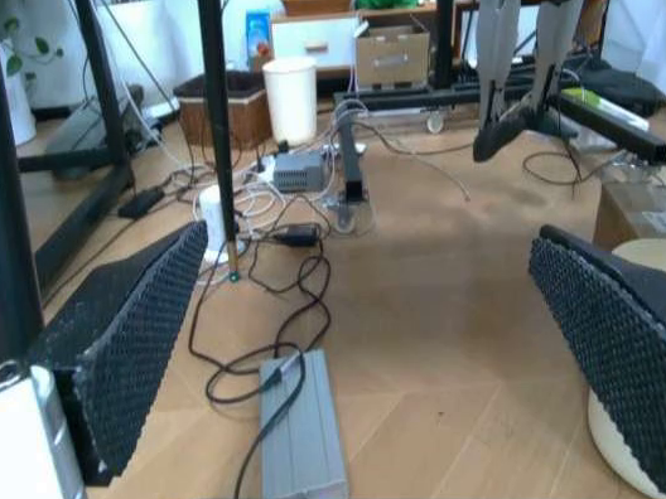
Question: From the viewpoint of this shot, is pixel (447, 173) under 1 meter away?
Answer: no

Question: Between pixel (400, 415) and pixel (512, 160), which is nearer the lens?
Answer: From the camera's viewpoint, the closer of pixel (512, 160) and pixel (400, 415) is pixel (400, 415).

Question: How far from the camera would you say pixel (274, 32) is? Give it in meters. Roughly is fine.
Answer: The depth of pixel (274, 32) is 2.1 meters.

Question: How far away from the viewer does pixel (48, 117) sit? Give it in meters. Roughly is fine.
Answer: Pixel (48, 117) appears at a camera distance of 2.5 meters.

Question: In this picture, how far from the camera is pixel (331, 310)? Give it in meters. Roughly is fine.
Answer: The estimated depth of pixel (331, 310) from the camera is 1.0 meters.

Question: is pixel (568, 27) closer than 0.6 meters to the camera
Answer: no

